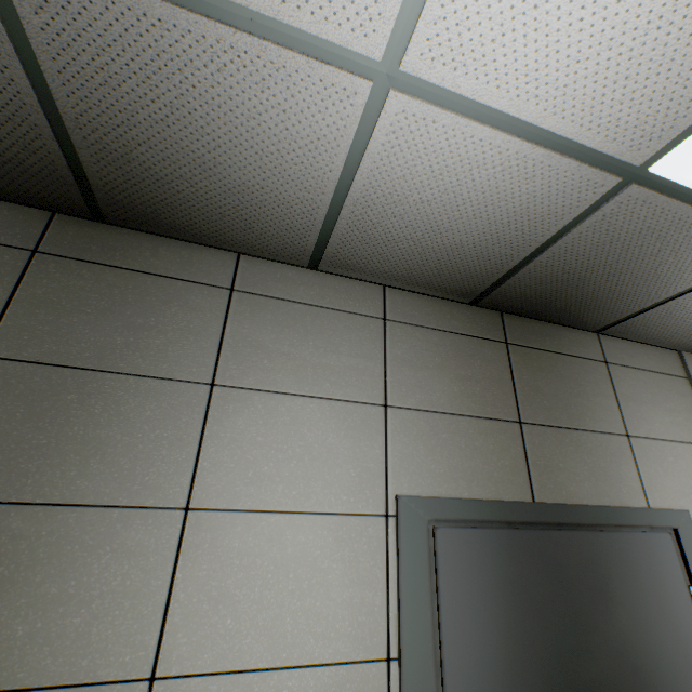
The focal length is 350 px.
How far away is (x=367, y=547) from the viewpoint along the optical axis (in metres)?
1.44

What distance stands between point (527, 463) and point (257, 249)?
179cm

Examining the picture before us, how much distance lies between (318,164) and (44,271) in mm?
1240

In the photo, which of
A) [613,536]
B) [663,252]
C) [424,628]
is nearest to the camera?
[424,628]

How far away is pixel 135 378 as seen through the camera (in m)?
1.42

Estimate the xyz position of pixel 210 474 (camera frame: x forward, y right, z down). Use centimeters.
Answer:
(137, -54, 51)

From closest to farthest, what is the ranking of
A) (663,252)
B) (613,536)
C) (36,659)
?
(36,659)
(663,252)
(613,536)

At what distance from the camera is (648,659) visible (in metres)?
1.61

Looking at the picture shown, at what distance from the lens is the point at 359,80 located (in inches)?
40.4

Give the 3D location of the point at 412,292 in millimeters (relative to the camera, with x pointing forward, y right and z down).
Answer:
(2055, 395, -318)

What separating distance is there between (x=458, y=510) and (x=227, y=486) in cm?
104

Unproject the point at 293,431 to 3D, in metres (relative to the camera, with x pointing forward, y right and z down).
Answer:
(1.53, -0.23, 0.38)

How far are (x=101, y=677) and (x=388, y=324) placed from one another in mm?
1728

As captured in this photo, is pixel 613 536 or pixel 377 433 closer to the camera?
pixel 377 433

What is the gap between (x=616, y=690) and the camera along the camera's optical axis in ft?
4.96

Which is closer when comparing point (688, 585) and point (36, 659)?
point (36, 659)

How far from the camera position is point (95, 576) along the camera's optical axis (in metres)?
1.15

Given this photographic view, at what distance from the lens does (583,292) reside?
1967mm

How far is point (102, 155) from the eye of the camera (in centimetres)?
129

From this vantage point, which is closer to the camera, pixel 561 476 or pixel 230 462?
pixel 230 462

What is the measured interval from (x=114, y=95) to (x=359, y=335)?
1.31 m

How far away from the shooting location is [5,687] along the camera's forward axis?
1.00 metres

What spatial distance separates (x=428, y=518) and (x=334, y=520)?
0.43 metres
